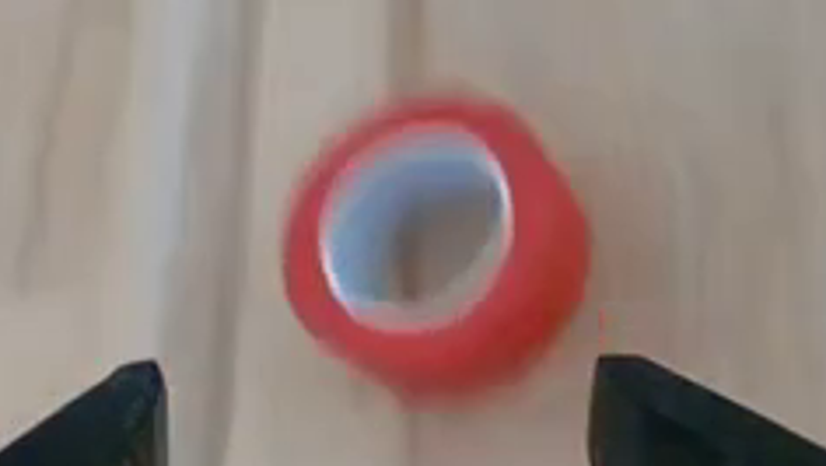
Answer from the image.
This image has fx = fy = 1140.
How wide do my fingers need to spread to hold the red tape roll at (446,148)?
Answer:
The red tape roll at (446,148) is roughly 6.3cm across.
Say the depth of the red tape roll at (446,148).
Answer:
The z-distance from the camera to the red tape roll at (446,148) is 24.2cm.
